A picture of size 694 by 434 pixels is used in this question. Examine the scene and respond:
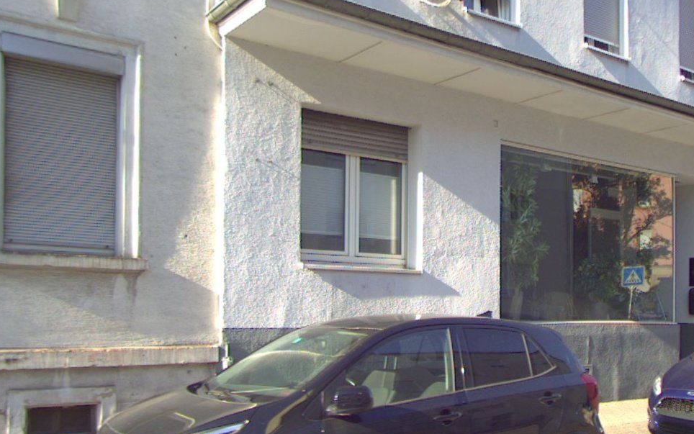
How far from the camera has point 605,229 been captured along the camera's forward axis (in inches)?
525

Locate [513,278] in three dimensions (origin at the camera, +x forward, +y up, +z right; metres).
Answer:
(9.74, -0.82, 2.32)

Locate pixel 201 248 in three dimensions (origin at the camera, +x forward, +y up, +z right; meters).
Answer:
(7.20, -0.31, -1.46)

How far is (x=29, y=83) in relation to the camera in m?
6.64

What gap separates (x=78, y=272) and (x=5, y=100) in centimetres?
158

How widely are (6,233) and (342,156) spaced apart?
3.68 metres

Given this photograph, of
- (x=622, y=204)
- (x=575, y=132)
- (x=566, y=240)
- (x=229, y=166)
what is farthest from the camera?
(x=622, y=204)

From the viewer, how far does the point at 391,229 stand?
8837 mm

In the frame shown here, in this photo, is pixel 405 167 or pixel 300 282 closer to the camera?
pixel 300 282

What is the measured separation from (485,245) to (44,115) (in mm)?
5329

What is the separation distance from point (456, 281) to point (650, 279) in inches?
166

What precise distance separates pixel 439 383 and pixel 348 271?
12.1ft

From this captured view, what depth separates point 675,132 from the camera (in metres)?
11.4

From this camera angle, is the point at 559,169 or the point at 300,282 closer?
the point at 300,282

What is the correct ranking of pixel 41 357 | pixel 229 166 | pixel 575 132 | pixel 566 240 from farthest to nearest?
pixel 566 240 → pixel 575 132 → pixel 229 166 → pixel 41 357

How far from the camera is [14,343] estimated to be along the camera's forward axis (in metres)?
6.12

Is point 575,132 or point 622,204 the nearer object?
point 575,132

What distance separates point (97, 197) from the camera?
6.85 metres

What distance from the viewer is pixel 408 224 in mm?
8712

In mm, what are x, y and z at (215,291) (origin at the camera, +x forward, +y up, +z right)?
(7194, -736, -1328)

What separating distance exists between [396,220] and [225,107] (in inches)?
101

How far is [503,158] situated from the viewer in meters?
9.71

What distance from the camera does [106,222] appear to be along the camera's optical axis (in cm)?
688
